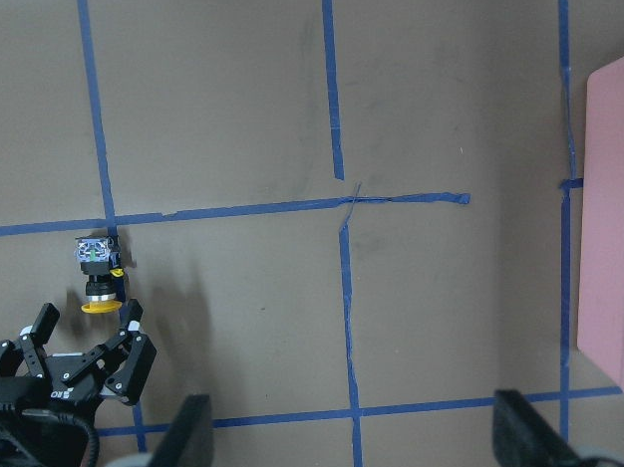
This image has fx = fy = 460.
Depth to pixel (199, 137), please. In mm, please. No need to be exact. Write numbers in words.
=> four hundred seventy-five millimetres
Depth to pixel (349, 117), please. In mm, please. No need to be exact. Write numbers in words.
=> four hundred seventy-two millimetres
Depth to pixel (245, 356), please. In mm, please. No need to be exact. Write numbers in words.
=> five hundred five millimetres
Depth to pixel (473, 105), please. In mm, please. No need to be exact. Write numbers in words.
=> four hundred seventy-one millimetres
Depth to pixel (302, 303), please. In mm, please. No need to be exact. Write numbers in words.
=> four hundred ninety-eight millimetres
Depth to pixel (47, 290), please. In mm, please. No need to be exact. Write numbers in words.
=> four hundred ninety-seven millimetres
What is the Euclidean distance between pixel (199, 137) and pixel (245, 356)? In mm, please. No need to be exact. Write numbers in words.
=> two hundred thirty-nine millimetres
